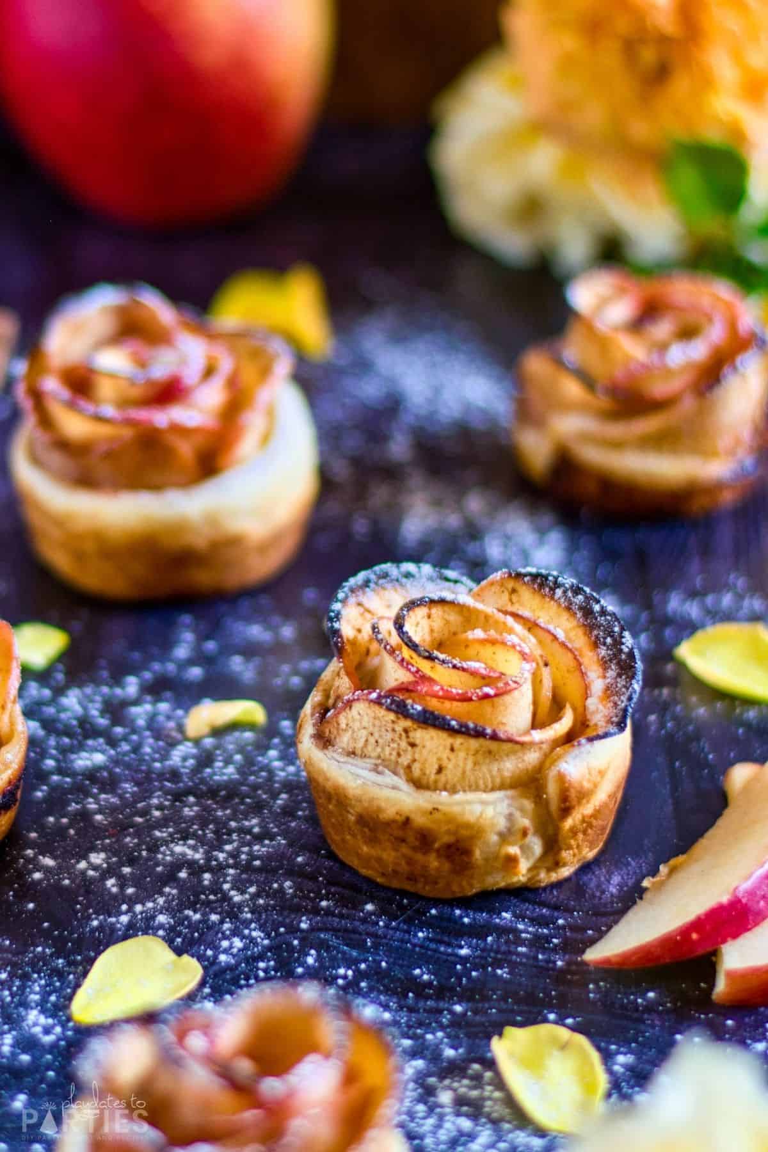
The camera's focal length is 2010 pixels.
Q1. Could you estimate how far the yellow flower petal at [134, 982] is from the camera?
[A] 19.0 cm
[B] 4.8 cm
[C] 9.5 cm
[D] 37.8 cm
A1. D

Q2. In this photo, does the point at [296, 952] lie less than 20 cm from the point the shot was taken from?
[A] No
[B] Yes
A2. A

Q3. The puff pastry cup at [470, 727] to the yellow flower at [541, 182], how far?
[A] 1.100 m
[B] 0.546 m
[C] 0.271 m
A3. C

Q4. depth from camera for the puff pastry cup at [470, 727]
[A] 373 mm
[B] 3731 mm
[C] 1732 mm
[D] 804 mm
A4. A

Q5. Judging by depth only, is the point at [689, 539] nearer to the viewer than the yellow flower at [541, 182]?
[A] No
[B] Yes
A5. B

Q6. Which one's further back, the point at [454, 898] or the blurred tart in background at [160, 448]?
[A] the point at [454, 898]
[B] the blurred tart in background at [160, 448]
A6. B

